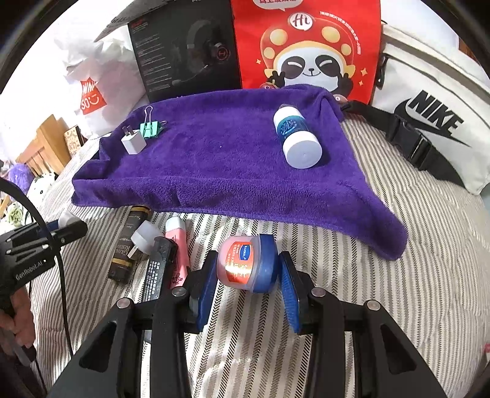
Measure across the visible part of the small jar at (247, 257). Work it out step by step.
True size ≈ 3.2 cm
Opposite edges: (247, 236), (247, 290)
Apparent size = 290 - 236 = 54 px
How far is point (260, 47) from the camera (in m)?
0.208
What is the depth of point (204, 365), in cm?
8.7
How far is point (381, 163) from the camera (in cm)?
18.3
